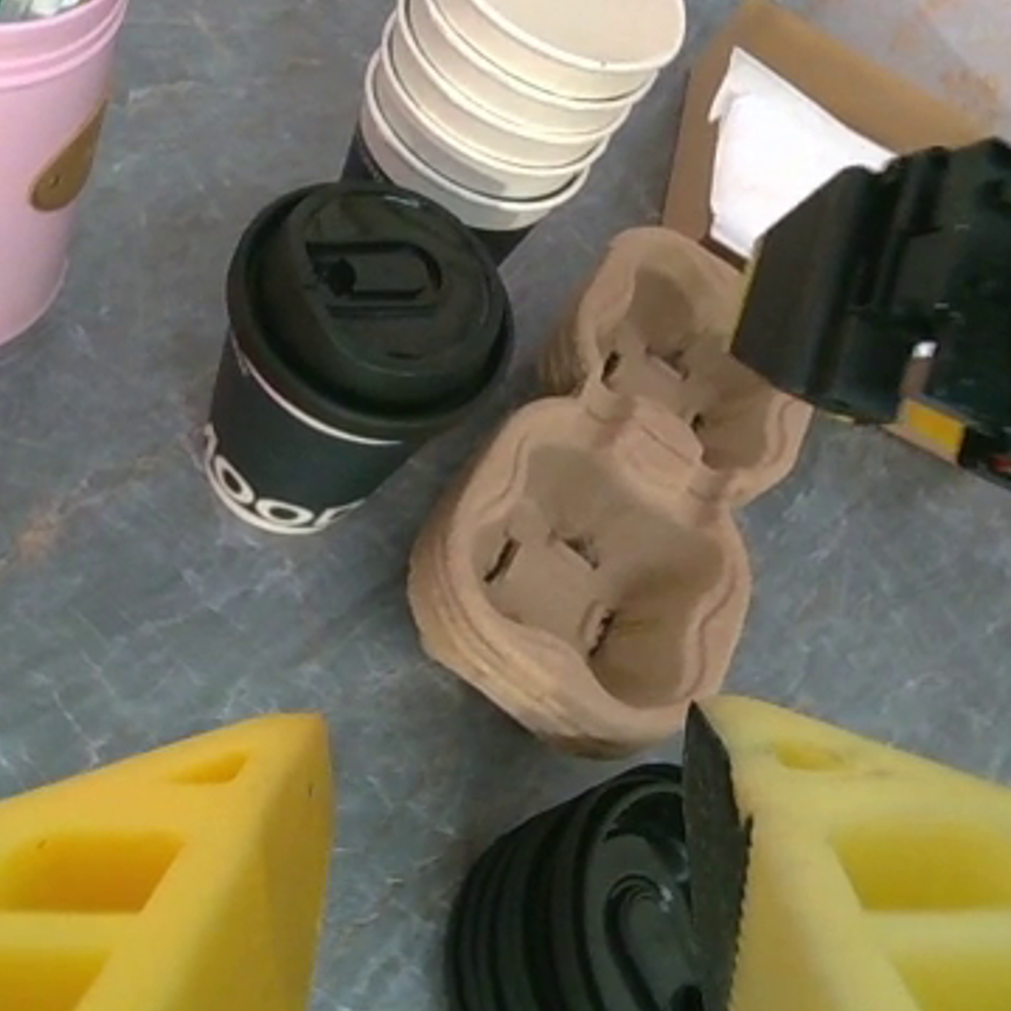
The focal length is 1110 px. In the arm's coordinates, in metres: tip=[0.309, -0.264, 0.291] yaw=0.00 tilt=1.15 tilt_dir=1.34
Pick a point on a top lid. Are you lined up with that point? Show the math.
Top lid: at (377, 293)
Where the gripper would land, going straight down: below the picture
Gap right in the picture: about 0.033 m
Gap up in the picture: about 0.177 m
Picture right, in the arm's axes = (cos(yaw), sin(yaw)) = (cos(0.00), sin(0.00)) = (1.000, 0.000)
Picture up, in the arm's axes = (-sin(yaw), cos(yaw)) = (0.000, 1.000)
Move = gap right * picture right + gap up * picture up = 0.033 * (1.000, 0.000) + 0.177 * (0.000, 1.000) = (0.033, 0.177) m
Target = tip + move = (0.309, -0.264) + (0.033, 0.177) = (0.342, -0.087) m
Distance to move = sqrt(0.033^2 + 0.177^2) = 0.180 m
Lined up (within 0.02 m)? 0.180 >= 0.02, so no
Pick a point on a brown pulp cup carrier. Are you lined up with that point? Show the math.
Brown pulp cup carrier: at (582, 560)
Where the gripper would land, going straight down: below the picture
Gap right in the picture: about 0.147 m
Gap up in the picture: about 0.155 m
Picture right, in the arm's axes = (cos(yaw), sin(yaw)) = (cos(0.00), sin(0.00)) = (1.000, 0.000)
Picture up, in the arm's axes = (-sin(yaw), cos(yaw)) = (0.000, 1.000)
Move = gap right * picture right + gap up * picture up = 0.147 * (1.000, 0.000) + 0.155 * (0.000, 1.000) = (0.147, 0.155) m
Target = tip + move = (0.309, -0.264) + (0.147, 0.155) = (0.456, -0.109) m
Distance to move = sqrt(0.147^2 + 0.155^2) = 0.214 m
Lined up (within 0.02 m)? 0.214 >= 0.02, so no
